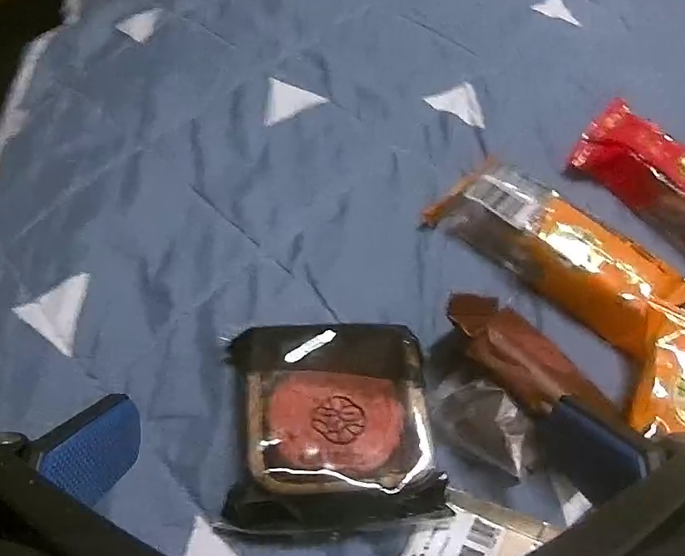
Would pixel (180, 142) be more than 10 centimetres from the camera in this shot?
(1) Yes
(2) No
(1)
Given 50 centimetres, is pixel (309, 517) nearer the camera than that?
(1) No
(2) Yes
(2)
Estimate how far from the lens pixel (220, 96) is.
(1) 35.9 centimetres
(2) 53.1 centimetres
(3) 78.6 centimetres
(4) 116.5 centimetres
(1)
Tell me how far into the scene pixel (220, 410) sits, measured from the camera.
(1) 24.0 centimetres
(2) 11.0 centimetres
(3) 52.3 centimetres
(1)
Who is nearer to the camera, pixel (99, 292) or pixel (6, 126)?
(1) pixel (99, 292)
(2) pixel (6, 126)
(1)
